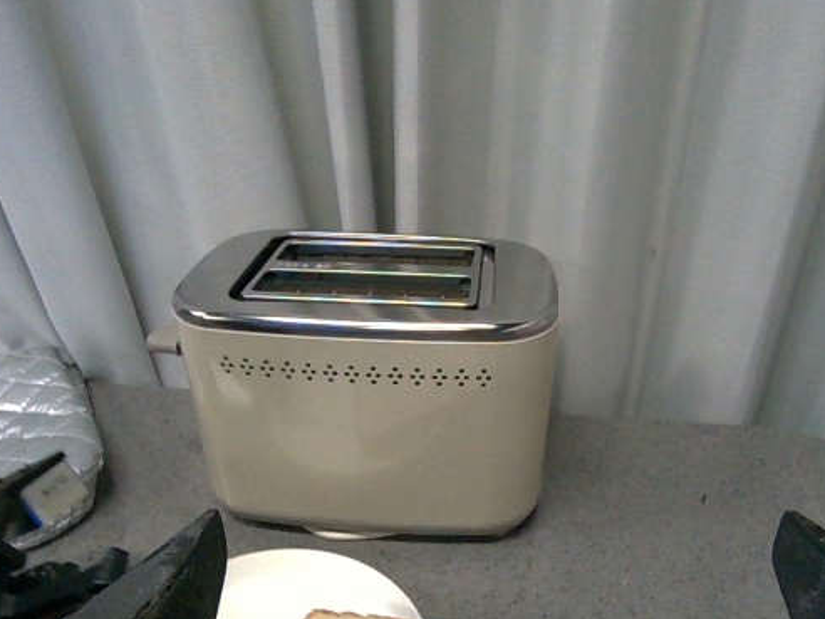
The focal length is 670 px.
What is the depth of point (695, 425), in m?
0.618
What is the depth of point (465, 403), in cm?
41.5
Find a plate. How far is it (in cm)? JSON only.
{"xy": [272, 587], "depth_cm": 44.4}
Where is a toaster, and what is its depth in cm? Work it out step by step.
Position in the image: (373, 369)
Opposite edges: (188, 376), (550, 390)
Apparent span = sqrt((550 - 188)**2 + (390 - 376)**2) = 362 px
Physical span ~ 23.6 cm
Distance = focal length * physical span / apparent span = 670 * 23.6 / 362 = 43.7 cm
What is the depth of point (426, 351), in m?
0.399
